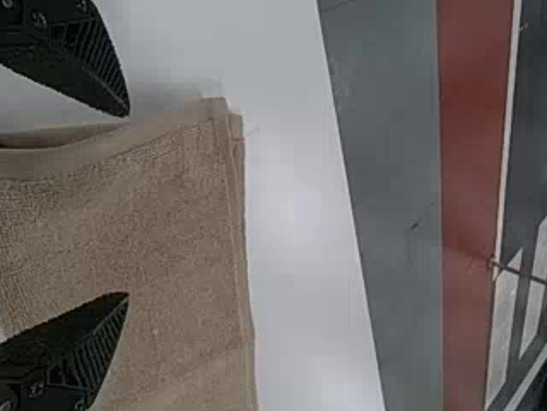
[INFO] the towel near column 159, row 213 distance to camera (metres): 0.25
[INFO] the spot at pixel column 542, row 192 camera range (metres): 3.25
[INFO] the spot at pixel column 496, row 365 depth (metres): 3.77
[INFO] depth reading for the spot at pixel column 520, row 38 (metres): 2.28
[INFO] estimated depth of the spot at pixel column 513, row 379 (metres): 4.37
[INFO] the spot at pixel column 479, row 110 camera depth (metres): 2.23
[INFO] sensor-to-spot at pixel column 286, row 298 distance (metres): 0.36
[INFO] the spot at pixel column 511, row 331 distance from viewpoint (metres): 3.77
